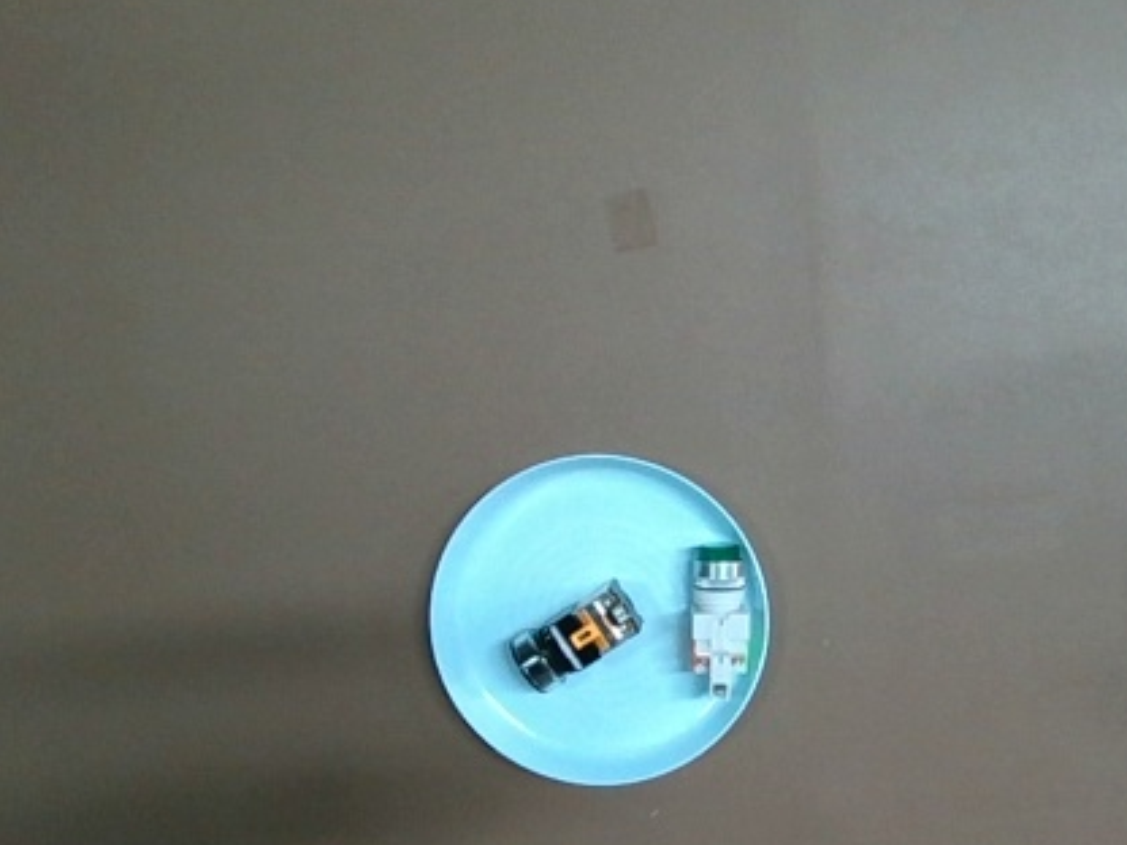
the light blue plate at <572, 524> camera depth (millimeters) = 577
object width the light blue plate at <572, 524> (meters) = 0.18
